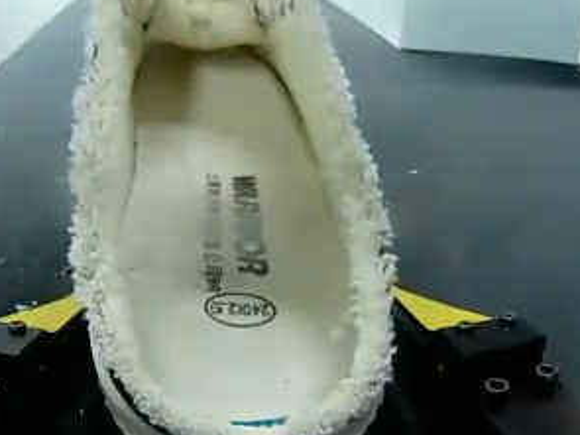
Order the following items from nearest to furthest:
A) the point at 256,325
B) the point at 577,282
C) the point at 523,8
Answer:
the point at 256,325 < the point at 577,282 < the point at 523,8

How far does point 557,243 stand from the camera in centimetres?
16.9

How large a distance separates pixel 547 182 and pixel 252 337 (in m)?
0.199

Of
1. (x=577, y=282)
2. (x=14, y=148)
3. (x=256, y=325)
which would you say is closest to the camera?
(x=256, y=325)

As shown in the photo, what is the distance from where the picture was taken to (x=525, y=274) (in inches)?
6.04

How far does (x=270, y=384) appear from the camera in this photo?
0.288 ft

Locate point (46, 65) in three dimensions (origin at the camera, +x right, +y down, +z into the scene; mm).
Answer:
(-202, -121, 284)

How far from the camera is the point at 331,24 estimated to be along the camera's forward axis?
417mm

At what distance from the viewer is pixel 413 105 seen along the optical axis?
26.9cm

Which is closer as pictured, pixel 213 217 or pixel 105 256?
pixel 105 256

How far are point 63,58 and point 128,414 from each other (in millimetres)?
326

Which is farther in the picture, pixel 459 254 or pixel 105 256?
pixel 459 254

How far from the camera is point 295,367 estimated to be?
0.092m

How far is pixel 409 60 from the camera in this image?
34.5 cm

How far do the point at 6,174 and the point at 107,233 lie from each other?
0.430 feet

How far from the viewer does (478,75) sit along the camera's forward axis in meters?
0.333

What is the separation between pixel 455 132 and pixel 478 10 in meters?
0.214

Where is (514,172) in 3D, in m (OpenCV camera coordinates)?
(0.130, -0.021, 0.214)

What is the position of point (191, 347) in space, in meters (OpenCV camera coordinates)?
(-0.022, 0.031, 0.093)

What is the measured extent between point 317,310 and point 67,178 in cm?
13.7

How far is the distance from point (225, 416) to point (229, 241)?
0.183 ft

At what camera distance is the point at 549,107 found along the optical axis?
0.977 feet

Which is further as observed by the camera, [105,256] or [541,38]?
[541,38]
